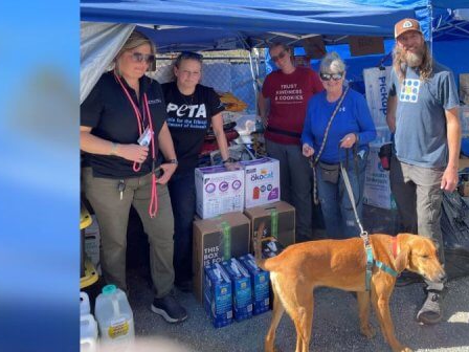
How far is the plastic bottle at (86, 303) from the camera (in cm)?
276.4
